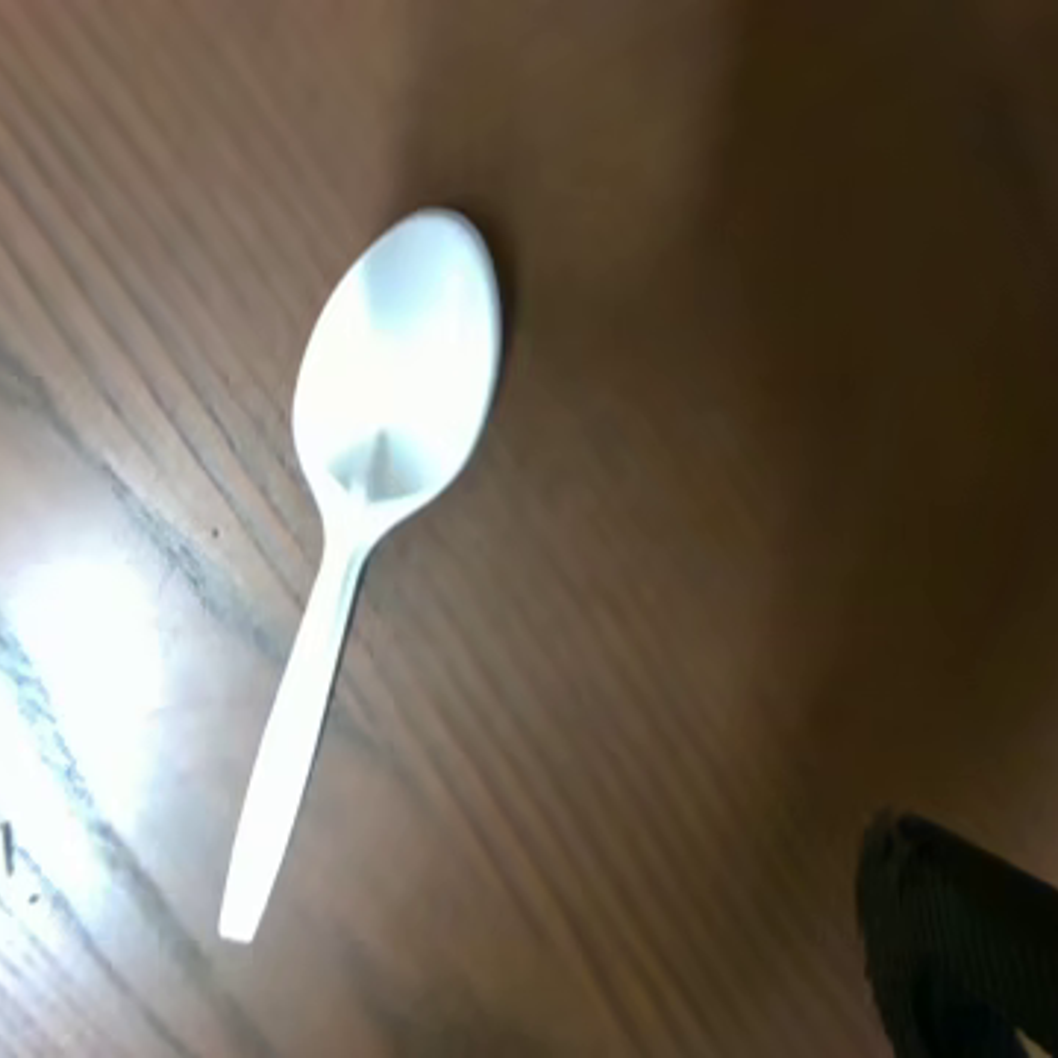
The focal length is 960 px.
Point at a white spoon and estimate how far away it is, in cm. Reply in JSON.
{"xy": [398, 380], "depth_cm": 19.7}
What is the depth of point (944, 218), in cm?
20.1
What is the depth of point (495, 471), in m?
0.208
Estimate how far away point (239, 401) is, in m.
0.203
